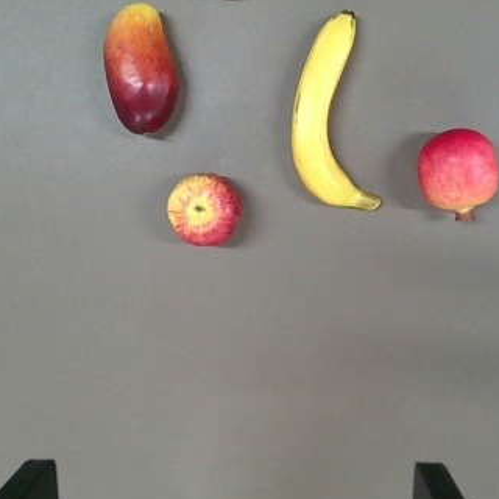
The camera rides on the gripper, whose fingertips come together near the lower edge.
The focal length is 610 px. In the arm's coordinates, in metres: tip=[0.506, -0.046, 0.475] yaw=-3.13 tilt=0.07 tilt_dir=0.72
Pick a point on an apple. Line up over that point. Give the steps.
Apple: at (203, 203)
Going straight down, the gripper lands at: (288, 262)
Gap right in the picture ≈ -0.077 m
Gap up in the picture ≈ 0.066 m
Picture right, in the arm's axes = (cos(yaw), sin(yaw)) = (cos(-3.13), sin(-3.13)) = (-1.000, -0.012)
Picture up, in the arm's axes = (-sin(yaw), cos(yaw)) = (0.012, -1.000)
Move = gap right · picture right + gap up · picture up = -0.077 · (-1.000, -0.012) + 0.066 · (0.012, -1.000) = (0.078, -0.065) m
New position = tip + move = (0.506, -0.046) + (0.078, -0.065) = (0.584, -0.111) m
Distance to move = √(0.078² + (-0.065)²) = 0.102 m
Lined up before moving (within 0.02 m)? 0.102 ≥ 0.02, so no
